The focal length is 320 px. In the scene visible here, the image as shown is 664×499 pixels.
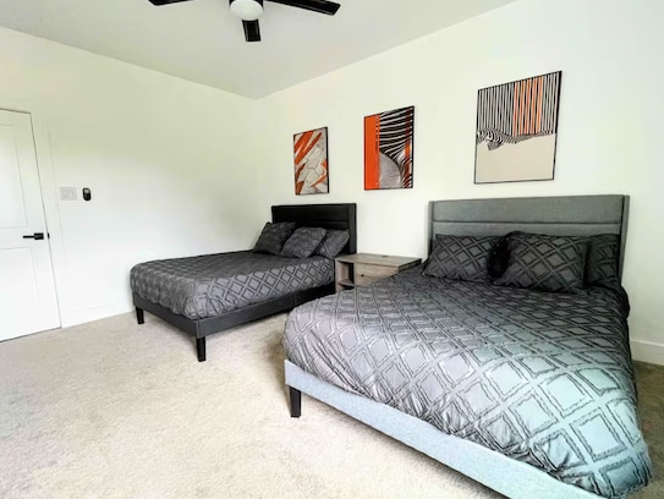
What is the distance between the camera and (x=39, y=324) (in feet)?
10.4

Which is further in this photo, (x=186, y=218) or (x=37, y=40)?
(x=186, y=218)

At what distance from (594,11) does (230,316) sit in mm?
3472

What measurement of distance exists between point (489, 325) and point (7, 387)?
304 centimetres

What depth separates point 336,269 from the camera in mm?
3462

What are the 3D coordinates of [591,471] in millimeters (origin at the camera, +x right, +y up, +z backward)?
(751, -642, -905)

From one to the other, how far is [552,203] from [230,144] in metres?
3.91

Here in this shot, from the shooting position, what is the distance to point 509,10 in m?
2.48

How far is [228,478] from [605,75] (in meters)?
3.32

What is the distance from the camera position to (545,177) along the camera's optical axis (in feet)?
7.98

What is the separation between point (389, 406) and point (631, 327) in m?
2.14

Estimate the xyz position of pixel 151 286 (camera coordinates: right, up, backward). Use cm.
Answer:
(-163, -34, -293)

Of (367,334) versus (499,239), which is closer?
(367,334)

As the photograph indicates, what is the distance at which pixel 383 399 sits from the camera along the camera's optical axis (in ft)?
4.45

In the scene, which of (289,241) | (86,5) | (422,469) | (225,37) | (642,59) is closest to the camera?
(422,469)

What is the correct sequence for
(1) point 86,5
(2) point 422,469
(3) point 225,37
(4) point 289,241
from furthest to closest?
(4) point 289,241 → (3) point 225,37 → (1) point 86,5 → (2) point 422,469

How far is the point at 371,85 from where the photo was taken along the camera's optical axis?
342 centimetres

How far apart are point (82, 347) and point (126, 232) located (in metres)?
1.34

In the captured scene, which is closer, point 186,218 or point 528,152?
point 528,152

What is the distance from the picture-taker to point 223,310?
259 cm

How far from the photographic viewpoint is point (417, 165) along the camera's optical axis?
3.15 meters

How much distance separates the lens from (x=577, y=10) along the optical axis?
7.24 ft

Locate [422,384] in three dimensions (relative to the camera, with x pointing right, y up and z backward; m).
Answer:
(0.35, -0.52, -1.22)
